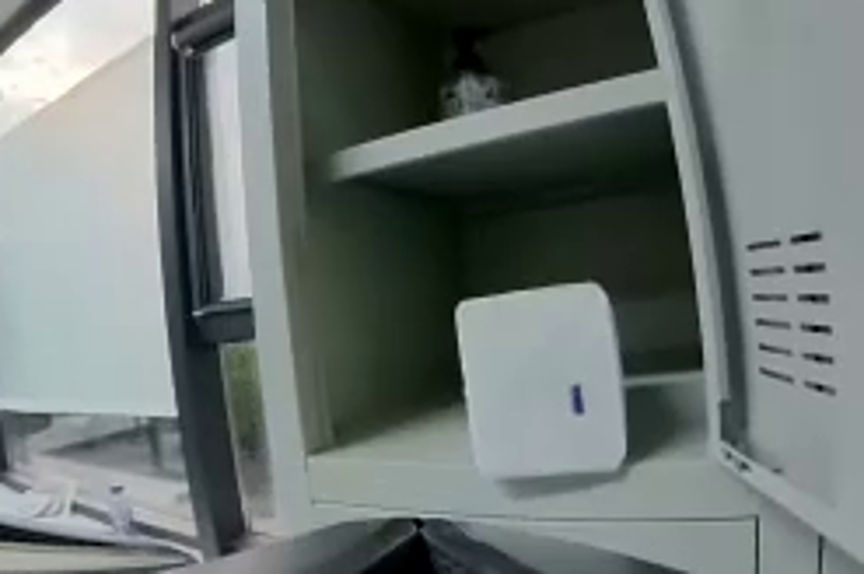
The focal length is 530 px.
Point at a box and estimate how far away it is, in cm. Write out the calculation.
Pixel: (543, 383)
Edge pixels: (531, 287), (557, 485)
Size in the image = sqrt((557 - 531)^2 + (485 - 287)^2) = 200 px
Real size ≈ 9.8 cm
Depth = focal length * real size / size in the image = 530 * 9.8 / 200 = 26.0 cm
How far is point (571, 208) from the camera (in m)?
0.62
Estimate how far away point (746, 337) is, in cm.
21.5
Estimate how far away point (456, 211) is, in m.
0.66
